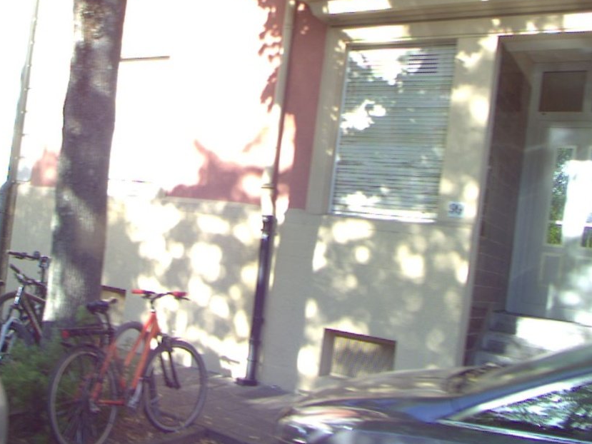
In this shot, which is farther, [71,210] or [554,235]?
[554,235]

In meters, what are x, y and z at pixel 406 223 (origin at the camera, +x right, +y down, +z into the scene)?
(1.06, 0.02, 7.24)

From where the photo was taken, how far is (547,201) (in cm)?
865

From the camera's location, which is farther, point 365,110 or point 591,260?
point 591,260

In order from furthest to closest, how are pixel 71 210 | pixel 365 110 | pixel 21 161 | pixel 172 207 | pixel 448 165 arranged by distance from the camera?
pixel 21 161 → pixel 172 207 → pixel 365 110 → pixel 448 165 → pixel 71 210

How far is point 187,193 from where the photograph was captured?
27.4ft

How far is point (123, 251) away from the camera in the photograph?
863cm

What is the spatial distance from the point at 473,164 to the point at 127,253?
416cm

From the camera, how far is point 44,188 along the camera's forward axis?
9.36 m

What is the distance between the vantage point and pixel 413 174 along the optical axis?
7.35m

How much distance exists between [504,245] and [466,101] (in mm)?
2255

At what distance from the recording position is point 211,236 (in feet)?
26.6

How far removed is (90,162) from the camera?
523 centimetres

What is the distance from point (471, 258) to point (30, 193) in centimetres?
589

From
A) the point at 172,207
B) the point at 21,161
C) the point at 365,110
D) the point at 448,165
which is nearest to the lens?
the point at 448,165

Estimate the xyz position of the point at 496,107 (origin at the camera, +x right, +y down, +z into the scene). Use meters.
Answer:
(1.87, -1.05, 7.17)

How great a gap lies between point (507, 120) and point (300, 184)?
2.20 m

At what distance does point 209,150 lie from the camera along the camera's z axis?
27.0 feet

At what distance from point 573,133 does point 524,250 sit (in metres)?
1.35

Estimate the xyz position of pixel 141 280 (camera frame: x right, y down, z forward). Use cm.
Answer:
(-189, 69, 848)

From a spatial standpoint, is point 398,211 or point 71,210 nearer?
point 71,210

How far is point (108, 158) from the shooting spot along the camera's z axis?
213 inches

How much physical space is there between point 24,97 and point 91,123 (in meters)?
5.10
